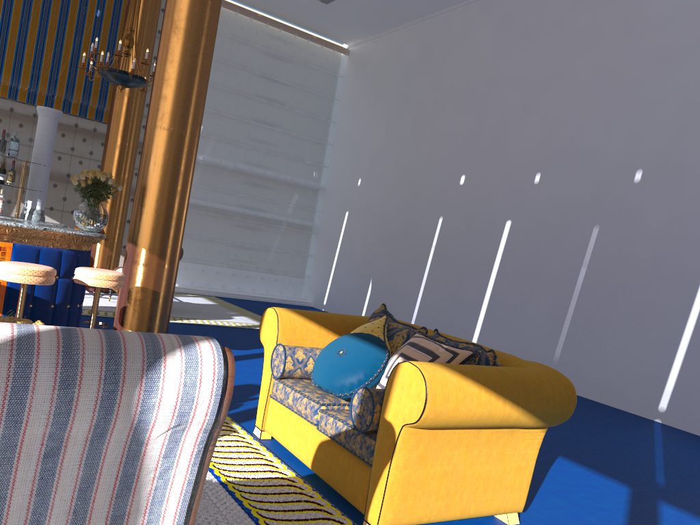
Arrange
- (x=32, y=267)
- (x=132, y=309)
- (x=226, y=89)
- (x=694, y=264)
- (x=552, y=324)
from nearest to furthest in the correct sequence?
(x=32, y=267) → (x=132, y=309) → (x=694, y=264) → (x=552, y=324) → (x=226, y=89)

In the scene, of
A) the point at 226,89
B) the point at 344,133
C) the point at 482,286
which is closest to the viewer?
the point at 482,286

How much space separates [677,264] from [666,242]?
30 cm

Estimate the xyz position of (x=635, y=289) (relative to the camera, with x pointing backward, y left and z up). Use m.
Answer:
(-7.13, -3.20, -0.24)

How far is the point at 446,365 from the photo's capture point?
2.73 metres

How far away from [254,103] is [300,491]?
10528 mm

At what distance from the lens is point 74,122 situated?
10783 mm

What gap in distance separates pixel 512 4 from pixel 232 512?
896cm

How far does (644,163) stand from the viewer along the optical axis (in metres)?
7.24

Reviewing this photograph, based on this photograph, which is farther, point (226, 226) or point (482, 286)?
point (226, 226)

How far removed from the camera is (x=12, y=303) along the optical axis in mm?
4831

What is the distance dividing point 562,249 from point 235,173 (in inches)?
275

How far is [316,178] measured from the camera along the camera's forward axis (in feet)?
43.9

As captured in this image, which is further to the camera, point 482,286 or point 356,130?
point 356,130

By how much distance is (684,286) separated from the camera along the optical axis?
6.65 meters

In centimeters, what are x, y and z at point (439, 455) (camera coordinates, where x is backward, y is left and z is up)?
(-279, -35, -86)

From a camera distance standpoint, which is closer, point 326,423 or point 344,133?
point 326,423

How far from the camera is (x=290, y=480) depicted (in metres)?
3.24

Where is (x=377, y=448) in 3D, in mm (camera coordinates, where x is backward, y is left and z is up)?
(-2750, -67, -816)

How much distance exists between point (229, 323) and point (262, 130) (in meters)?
5.38

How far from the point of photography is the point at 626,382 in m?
7.07

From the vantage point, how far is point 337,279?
41.5ft

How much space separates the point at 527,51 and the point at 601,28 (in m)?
1.26
